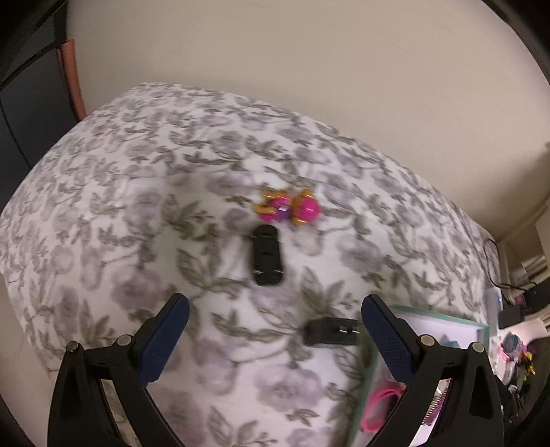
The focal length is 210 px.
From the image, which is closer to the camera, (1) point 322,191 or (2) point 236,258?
(2) point 236,258

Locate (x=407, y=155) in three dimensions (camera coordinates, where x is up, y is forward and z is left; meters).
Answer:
(0.192, 0.400, -0.316)

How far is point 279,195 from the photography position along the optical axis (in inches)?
10.79

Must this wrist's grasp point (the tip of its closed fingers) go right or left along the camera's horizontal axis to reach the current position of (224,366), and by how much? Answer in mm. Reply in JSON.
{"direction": "left", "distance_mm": 51}

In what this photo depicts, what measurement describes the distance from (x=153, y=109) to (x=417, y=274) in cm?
66.0

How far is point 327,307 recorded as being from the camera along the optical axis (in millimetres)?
236

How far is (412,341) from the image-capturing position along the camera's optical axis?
2.51 inches

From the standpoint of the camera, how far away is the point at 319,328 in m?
0.181

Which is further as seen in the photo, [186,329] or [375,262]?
[375,262]

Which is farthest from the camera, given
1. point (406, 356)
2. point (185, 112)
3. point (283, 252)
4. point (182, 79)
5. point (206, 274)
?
point (182, 79)

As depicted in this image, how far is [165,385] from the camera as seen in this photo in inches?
6.36

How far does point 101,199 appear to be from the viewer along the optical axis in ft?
0.832

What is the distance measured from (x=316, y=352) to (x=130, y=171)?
387mm

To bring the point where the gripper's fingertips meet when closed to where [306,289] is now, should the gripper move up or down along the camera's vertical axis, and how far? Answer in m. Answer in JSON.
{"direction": "down", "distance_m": 0.028}

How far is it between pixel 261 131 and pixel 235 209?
0.199m

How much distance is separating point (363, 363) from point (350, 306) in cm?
7.6

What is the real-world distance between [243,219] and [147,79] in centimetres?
72.6

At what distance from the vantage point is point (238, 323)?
8.37 inches

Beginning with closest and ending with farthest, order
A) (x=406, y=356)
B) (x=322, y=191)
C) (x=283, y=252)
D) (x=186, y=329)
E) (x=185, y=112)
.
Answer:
(x=406, y=356) → (x=186, y=329) → (x=283, y=252) → (x=322, y=191) → (x=185, y=112)

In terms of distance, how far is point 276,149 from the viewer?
1.173ft

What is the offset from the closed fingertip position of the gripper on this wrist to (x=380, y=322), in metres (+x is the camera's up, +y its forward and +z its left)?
(-0.006, -0.045, -0.051)

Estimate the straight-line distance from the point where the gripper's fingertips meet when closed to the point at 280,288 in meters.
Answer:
0.112

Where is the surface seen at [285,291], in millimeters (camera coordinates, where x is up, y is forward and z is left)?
(-64, 238, -13)

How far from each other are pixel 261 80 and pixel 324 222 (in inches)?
15.69

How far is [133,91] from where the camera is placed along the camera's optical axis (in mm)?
451

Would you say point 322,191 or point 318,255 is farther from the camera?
point 322,191

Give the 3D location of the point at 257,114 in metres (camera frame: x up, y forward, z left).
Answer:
(0.272, 0.414, 0.036)
